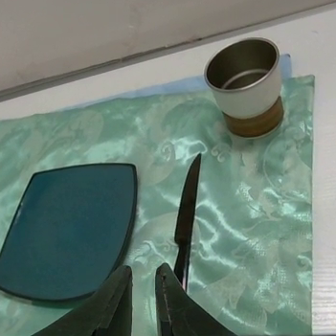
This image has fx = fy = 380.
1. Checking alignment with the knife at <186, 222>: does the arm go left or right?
right
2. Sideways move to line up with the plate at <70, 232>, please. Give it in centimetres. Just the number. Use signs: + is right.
-9.7
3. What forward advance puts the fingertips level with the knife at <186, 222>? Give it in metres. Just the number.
0.185
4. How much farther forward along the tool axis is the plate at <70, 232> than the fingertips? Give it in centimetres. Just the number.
20.3
